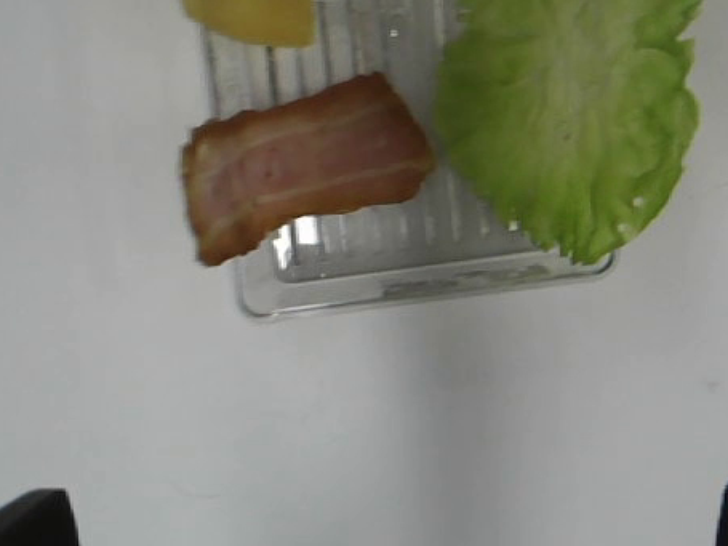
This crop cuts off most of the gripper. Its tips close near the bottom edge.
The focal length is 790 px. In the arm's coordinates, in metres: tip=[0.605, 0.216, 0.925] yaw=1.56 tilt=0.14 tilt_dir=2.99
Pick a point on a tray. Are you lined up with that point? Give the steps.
Tray: pixel (440, 244)
Where the gripper would land: (378, 299)
Error right in the picture ≈ 0.025 m
Error up in the picture ≈ 0.022 m
Picture right, in the arm's axes = (cos(yaw), sin(yaw)) = (cos(1.56), sin(1.56)) = (0.011, 1.000)
Picture up, in the arm's axes = (-sin(yaw), cos(yaw)) = (-1.000, 0.011)
Move = error right · picture right + error up · picture up = 0.025 · (0.011, 1.000) + 0.022 · (-1.000, 0.011) = (-0.022, 0.025) m
Goal = tip + move = (0.605, 0.216) + (-0.022, 0.025) = (0.583, 0.241) m
Length of the move = √((-0.022)² + 0.025²) = 0.033 m
Lined up (within 0.02 m)? 0.033 ≥ 0.02, so no
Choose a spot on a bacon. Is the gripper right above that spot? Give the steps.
Bacon: pixel (341, 151)
Where the gripper would land: (378, 299)
Error right in the picture ≈ -0.016 m
Error up in the picture ≈ 0.058 m
Picture right, in the arm's axes = (cos(yaw), sin(yaw)) = (cos(1.56), sin(1.56)) = (0.011, 1.000)
Picture up, in the arm's axes = (-sin(yaw), cos(yaw)) = (-1.000, 0.011)
Move = error right · picture right + error up · picture up = -0.016 · (0.011, 1.000) + 0.058 · (-1.000, 0.011) = (-0.058, -0.015) m
Goal = tip + move = (0.605, 0.216) + (-0.058, -0.015) = (0.547, 0.201) m
Length of the move = √((-0.058)² + (-0.015)²) = 0.060 m
Lined up (within 0.02 m)? 0.060 ≥ 0.02, so no
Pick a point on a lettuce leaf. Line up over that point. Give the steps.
Lettuce leaf: pixel (568, 112)
Where the gripper would land: (378, 299)
Error right in the picture ≈ 0.064 m
Error up in the picture ≈ 0.073 m
Picture right, in the arm's axes = (cos(yaw), sin(yaw)) = (cos(1.56), sin(1.56)) = (0.011, 1.000)
Picture up, in the arm's axes = (-sin(yaw), cos(yaw)) = (-1.000, 0.011)
Move = error right · picture right + error up · picture up = 0.064 · (0.011, 1.000) + 0.073 · (-1.000, 0.011) = (-0.072, 0.065) m
Goal = tip + move = (0.605, 0.216) + (-0.072, 0.065) = (0.533, 0.281) m
Length of the move = √((-0.072)² + 0.065²) = 0.097 m
Already lined up (within 0.02 m)? 0.097 ≥ 0.02, so no
